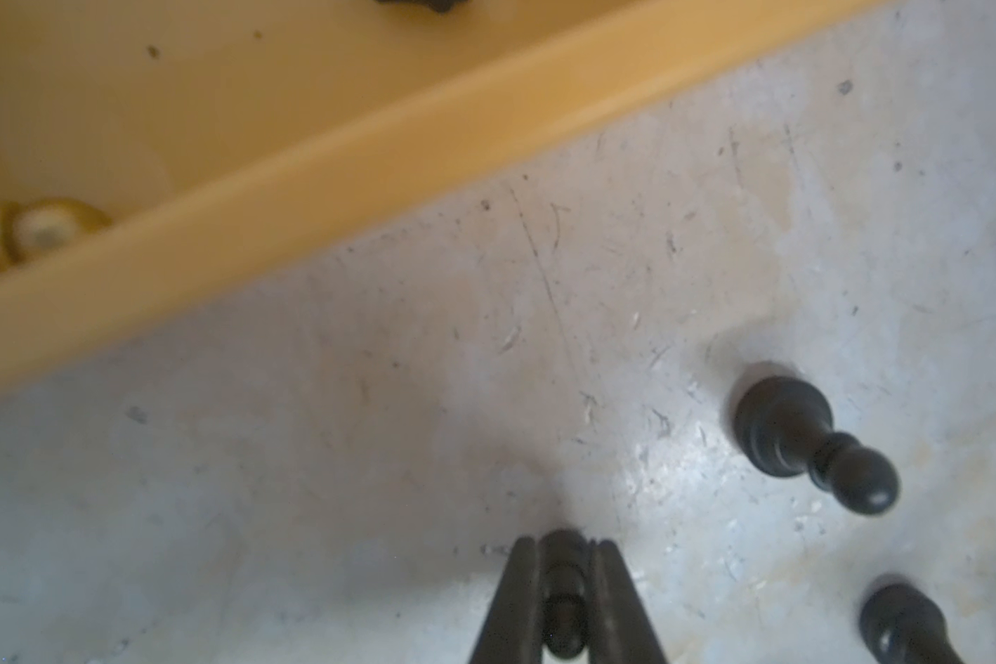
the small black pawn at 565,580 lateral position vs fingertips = 0.3 centimetres to the right
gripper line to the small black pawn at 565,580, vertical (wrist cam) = 0.2 centimetres down
